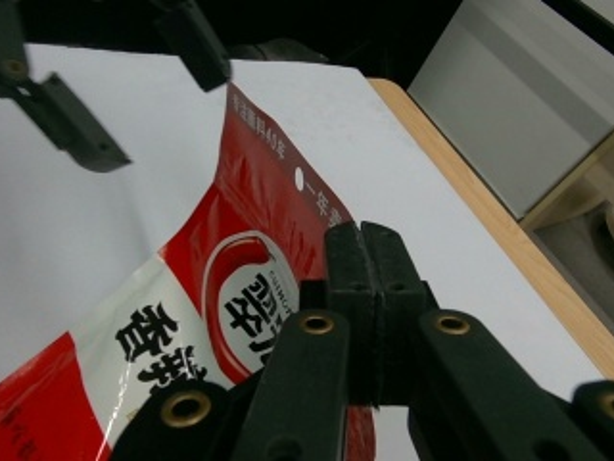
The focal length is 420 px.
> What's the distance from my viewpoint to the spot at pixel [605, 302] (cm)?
141.6
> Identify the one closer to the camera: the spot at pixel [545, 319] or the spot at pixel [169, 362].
spot at pixel [169, 362]
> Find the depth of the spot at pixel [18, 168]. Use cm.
29.7
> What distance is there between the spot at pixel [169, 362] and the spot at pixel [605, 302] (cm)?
165.6
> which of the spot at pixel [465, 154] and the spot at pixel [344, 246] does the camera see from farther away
spot at pixel [465, 154]
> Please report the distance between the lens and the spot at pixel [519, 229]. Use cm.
48.2
